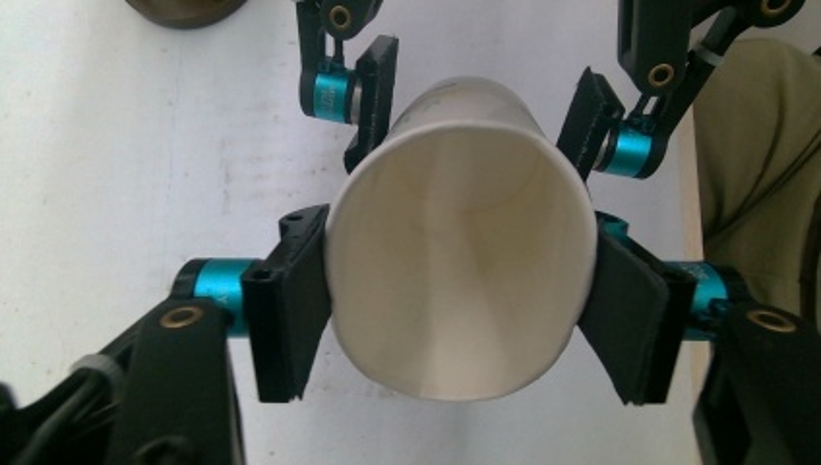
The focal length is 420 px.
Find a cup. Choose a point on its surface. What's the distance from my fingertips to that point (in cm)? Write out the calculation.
Where the fingertips would meet: at (446, 260), depth ≈ 11.4 cm
Cup: at (459, 239), depth ≈ 14.3 cm
Ahead = object depth - fingertip depth = 14.3 - 11.4 = 2.9 cm
Right of the fingertips ≈ 0.7 cm
Down from the fingertips ≈ -0.5 cm
Total distance = √(ahead² + right² + down²) = √(2.9² + 0.7² + (-0.5)²) = 3.0 cm
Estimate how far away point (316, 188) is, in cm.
25.0
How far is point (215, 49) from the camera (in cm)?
27.0
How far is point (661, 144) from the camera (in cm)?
10.9
